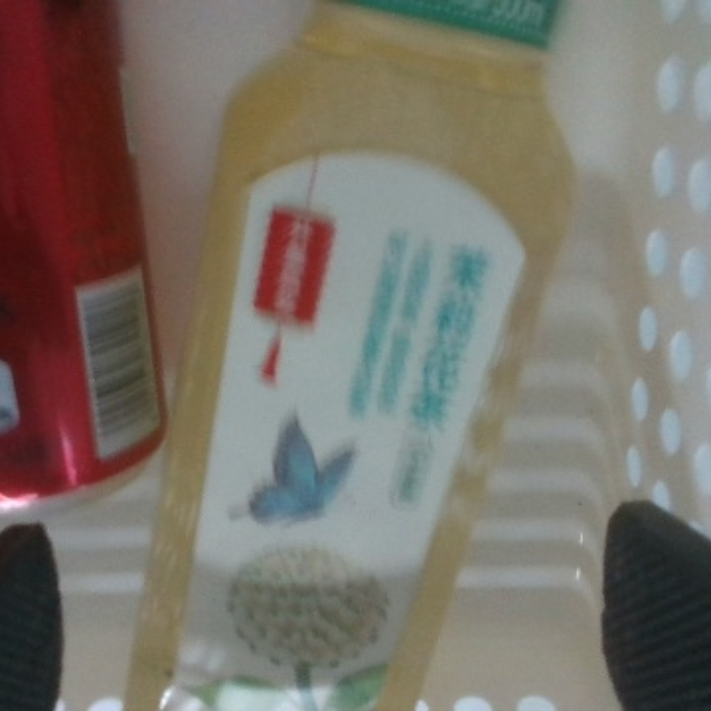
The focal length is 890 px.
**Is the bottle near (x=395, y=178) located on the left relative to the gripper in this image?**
Nope.

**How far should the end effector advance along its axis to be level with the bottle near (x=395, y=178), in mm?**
75mm.

